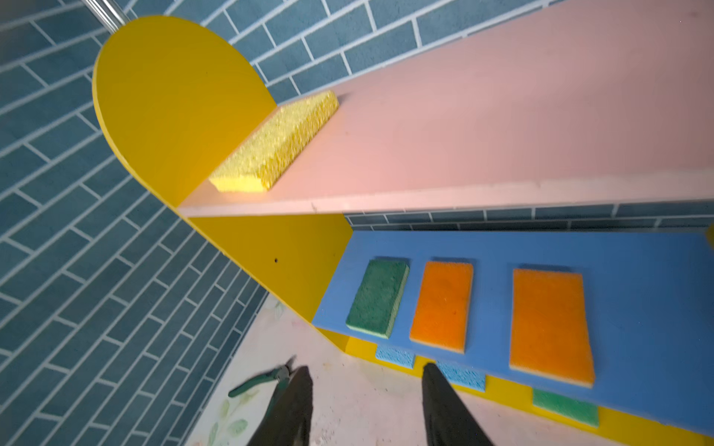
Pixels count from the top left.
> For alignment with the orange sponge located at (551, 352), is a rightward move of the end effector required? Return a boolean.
true
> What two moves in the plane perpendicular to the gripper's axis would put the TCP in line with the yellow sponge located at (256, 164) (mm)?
left 83 millimeters; up 43 millimeters
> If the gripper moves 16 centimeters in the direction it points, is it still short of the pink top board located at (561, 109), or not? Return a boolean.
false
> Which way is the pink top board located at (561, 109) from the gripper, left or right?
right
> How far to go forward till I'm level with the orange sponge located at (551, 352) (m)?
0.121 meters
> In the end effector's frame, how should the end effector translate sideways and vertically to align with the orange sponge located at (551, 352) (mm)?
right 202 millimeters; down 137 millimeters
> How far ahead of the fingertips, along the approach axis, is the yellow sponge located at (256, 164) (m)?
0.142 meters
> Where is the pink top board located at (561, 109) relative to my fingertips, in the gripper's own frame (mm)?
right 99 millimeters; up 83 millimeters; forward 73 millimeters
